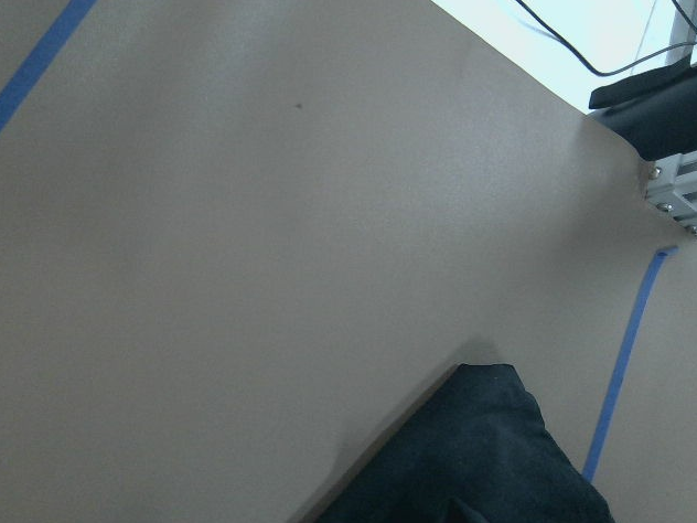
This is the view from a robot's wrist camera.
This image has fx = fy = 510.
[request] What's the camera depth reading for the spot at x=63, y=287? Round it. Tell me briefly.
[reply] Relative to the camera, the spot at x=63, y=287 sits at a depth of 24cm.
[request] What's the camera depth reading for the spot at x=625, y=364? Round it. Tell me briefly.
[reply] Relative to the camera, the spot at x=625, y=364 sits at a depth of 36cm.
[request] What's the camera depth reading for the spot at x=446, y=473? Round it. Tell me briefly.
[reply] Relative to the camera, the spot at x=446, y=473 sits at a depth of 29cm.
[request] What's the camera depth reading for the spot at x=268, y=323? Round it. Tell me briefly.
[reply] Relative to the camera, the spot at x=268, y=323 sits at a depth of 28cm.
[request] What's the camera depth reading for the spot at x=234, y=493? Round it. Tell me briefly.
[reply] Relative to the camera, the spot at x=234, y=493 sits at a depth of 26cm.
